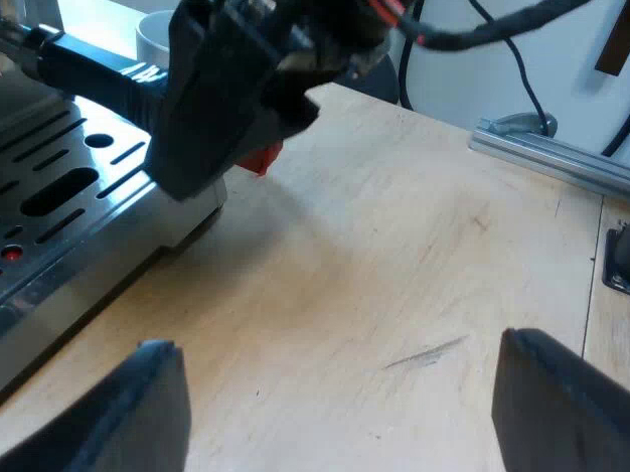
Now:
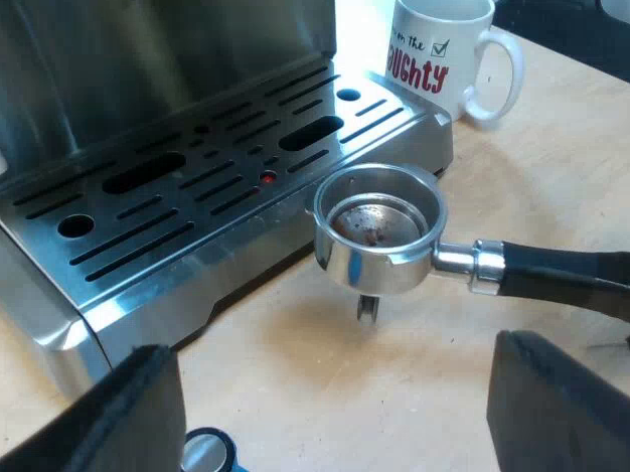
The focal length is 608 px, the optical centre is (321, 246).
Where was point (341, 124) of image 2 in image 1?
[95, 176]
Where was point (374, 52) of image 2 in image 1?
hidden
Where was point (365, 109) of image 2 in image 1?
[121, 155]
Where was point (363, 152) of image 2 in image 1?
[126, 206]
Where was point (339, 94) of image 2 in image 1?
[88, 140]
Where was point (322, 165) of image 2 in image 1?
[79, 228]
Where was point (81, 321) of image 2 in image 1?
out of view
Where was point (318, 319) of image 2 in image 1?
hidden
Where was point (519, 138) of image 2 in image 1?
[289, 164]
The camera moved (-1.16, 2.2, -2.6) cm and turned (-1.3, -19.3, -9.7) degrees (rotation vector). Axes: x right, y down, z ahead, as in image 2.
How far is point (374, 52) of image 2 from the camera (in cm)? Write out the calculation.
Same point in image 1: hidden, so can't triangulate
Depth by eye ≈ 63.2 cm
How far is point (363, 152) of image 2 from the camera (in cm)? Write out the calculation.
Same point in image 1: (126, 206)
Lens distortion: small
Without the rotation = (126, 206) rotated by (1.3, 19.3, 9.7) degrees = (346, 180)
Disparity in y = 180 − 152 = 28 px
Pixels from centre = 180 − 246 = -66 px
Depth = (focal length × move down − pixels from centre × move ahead) / disparity = (608 × 2.2 − (-66) × (-2.6)) / 28 = (1337.6 − 171.6) / 28 = 1166 / 28 = 41.6 cm
